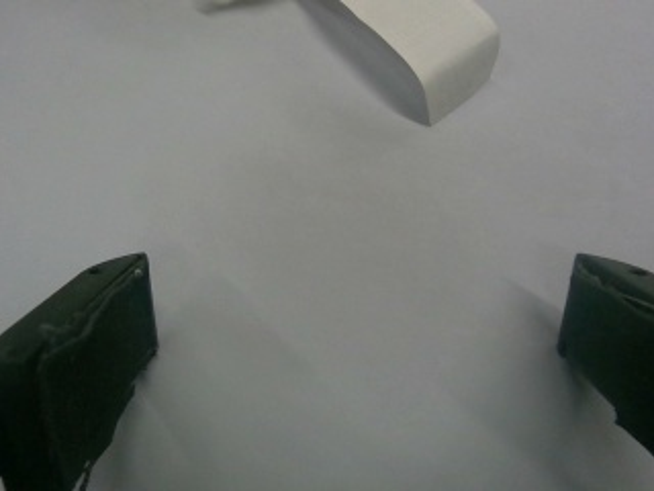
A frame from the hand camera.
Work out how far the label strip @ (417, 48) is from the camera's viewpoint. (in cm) about 13.3 centimetres
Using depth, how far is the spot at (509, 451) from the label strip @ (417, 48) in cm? about 11.0 centimetres
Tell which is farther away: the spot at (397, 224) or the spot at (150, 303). the spot at (397, 224)
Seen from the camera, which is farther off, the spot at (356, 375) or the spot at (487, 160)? the spot at (487, 160)
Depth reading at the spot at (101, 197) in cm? about 11.9 centimetres
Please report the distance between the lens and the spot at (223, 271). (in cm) about 11.0 centimetres
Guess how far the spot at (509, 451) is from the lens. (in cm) about 9.3 centimetres
